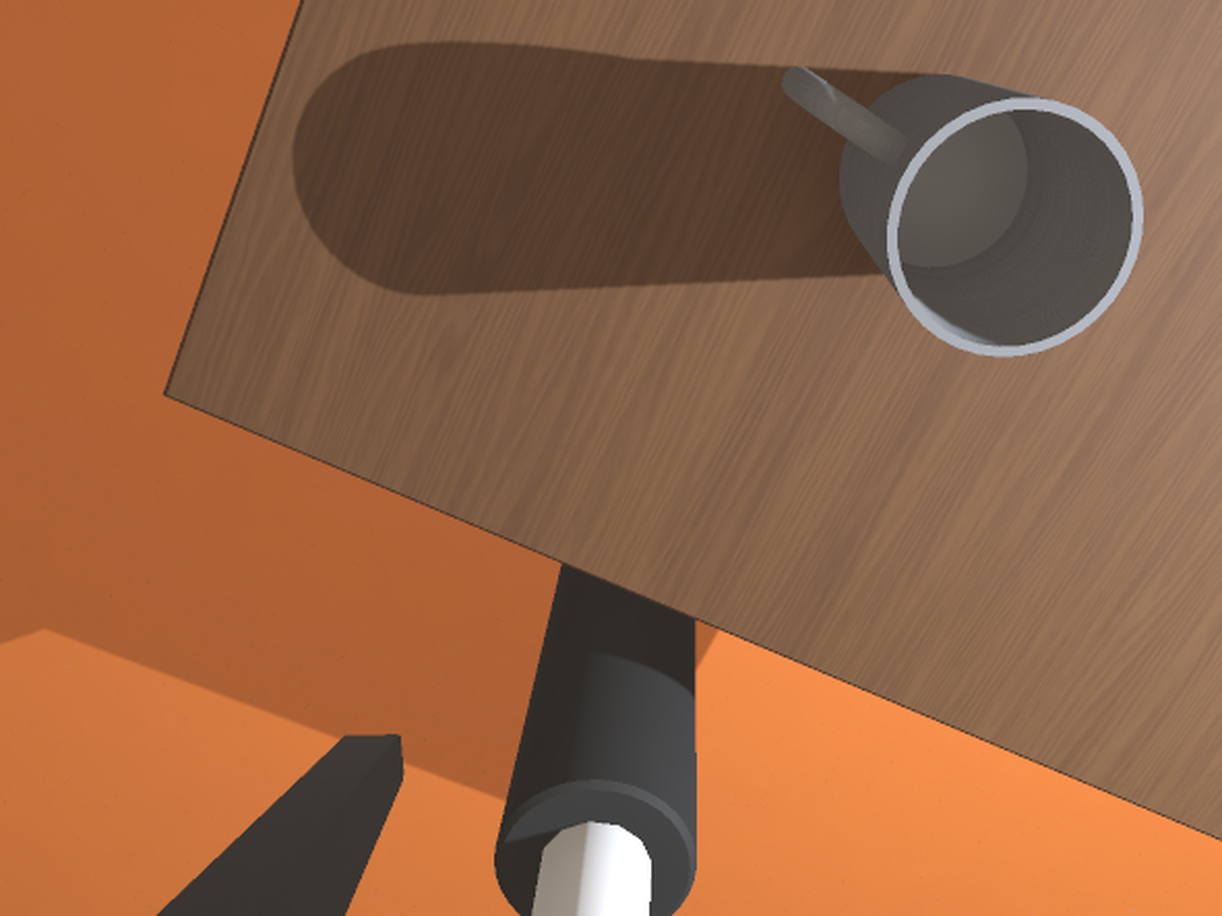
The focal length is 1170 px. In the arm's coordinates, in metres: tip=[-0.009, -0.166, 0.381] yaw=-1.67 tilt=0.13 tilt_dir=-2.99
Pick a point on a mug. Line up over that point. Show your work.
Mug: pixel (985, 205)
Where the gripper would land: (735, 255)
Gap right in the picture ≈ 0.093 m
Gap up in the picture ≈ 0.018 m
Picture right, in the arm's axes = (cos(yaw), sin(yaw)) = (cos(-1.67), sin(-1.67)) = (-0.099, -0.995)
Picture up, in the arm's axes = (-sin(yaw), cos(yaw)) = (0.995, -0.099)
Move = gap right × picture right + gap up × picture up = 0.093 × (-0.099, -0.995) + 0.018 × (0.995, -0.099) = (0.009, -0.094) m
Goal = tip + move = (-0.009, -0.166) + (0.009, -0.094) = (0.000, -0.260) m
Length of the move = √(0.009² + (-0.094)²) = 0.094 m
Lined up before moving (within 0.02 m)? 0.094 ≥ 0.02, so no
